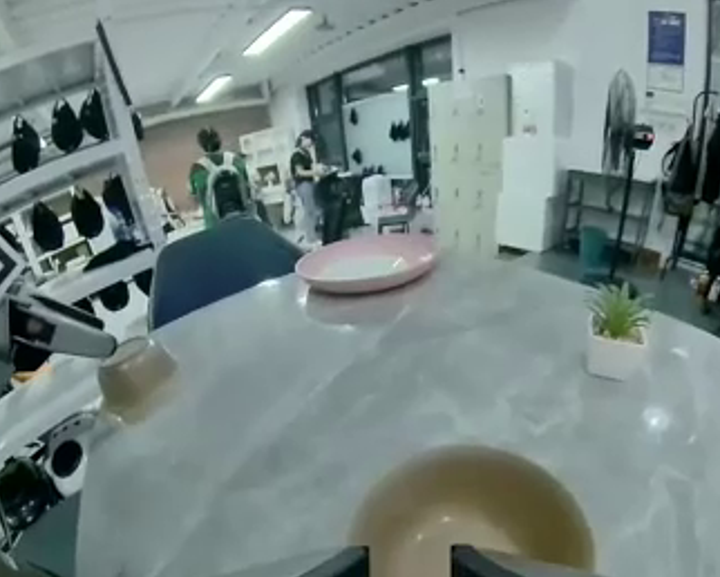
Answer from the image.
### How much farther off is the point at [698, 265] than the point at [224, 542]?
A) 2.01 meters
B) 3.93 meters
A

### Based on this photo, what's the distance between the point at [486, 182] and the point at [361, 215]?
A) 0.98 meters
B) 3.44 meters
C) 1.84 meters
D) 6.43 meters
C

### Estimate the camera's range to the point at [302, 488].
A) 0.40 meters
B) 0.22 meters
B

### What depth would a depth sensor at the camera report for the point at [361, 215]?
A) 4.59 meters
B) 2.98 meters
A

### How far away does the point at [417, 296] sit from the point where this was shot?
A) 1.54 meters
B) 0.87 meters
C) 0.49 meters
C

